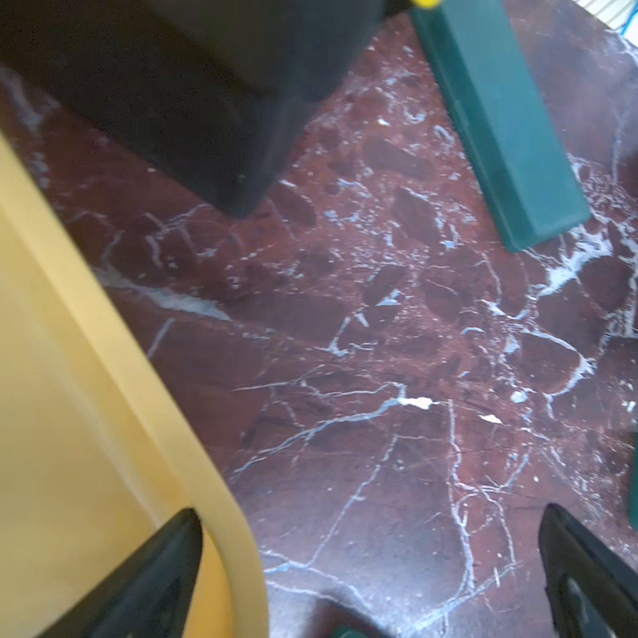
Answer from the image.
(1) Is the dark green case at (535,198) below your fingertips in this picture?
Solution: No.
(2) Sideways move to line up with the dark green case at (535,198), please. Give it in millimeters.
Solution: From here, 112 mm right.
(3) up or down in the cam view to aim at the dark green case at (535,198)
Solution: Needs to go up.
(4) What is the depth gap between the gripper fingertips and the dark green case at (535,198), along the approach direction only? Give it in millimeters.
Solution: Something like 187 mm.
